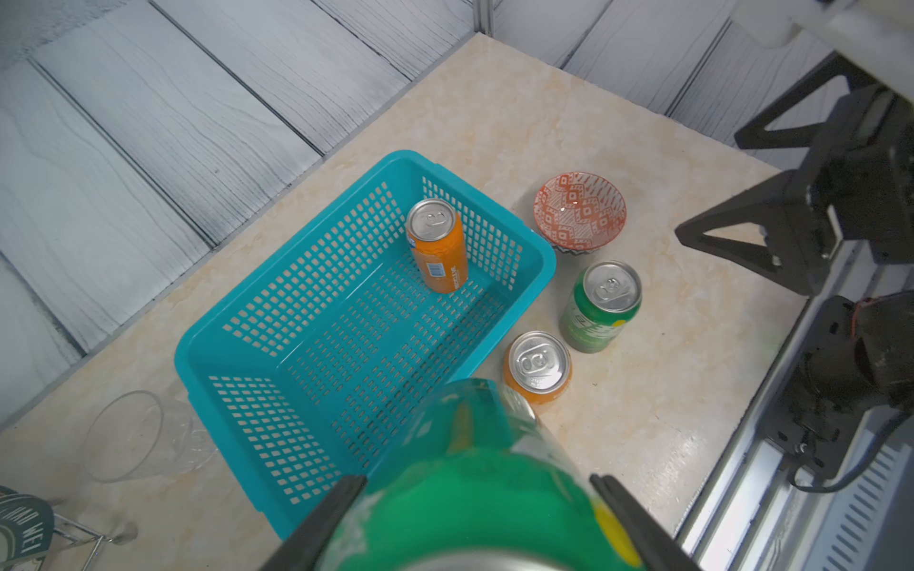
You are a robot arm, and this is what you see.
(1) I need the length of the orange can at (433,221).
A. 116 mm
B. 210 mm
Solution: A.
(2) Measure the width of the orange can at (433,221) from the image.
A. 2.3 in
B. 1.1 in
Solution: A.
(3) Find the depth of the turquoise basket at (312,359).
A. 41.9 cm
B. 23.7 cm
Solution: A.
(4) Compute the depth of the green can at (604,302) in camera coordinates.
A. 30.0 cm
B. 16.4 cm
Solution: A.
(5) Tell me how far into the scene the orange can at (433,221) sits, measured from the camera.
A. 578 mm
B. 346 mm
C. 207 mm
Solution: B.
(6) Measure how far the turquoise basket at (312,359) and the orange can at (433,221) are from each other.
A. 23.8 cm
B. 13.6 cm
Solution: A.
